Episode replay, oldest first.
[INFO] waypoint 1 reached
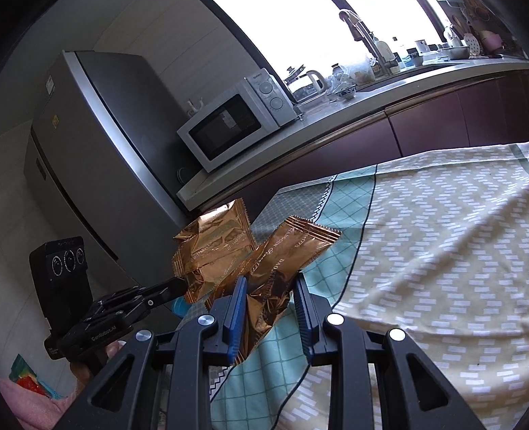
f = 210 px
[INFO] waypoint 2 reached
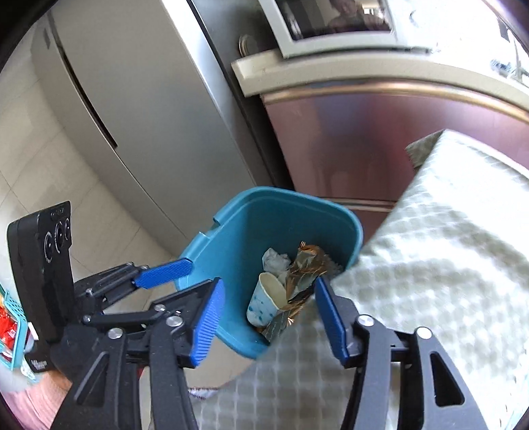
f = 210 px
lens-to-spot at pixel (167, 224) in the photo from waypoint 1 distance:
690mm.
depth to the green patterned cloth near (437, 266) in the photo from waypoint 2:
93mm.
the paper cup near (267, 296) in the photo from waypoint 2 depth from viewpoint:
300mm.
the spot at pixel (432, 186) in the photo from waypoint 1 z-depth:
216mm.
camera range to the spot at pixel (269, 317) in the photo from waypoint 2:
290mm.
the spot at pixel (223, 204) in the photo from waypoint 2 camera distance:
609mm.
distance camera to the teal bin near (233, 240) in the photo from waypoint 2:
310mm.
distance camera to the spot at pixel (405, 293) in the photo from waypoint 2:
93mm.
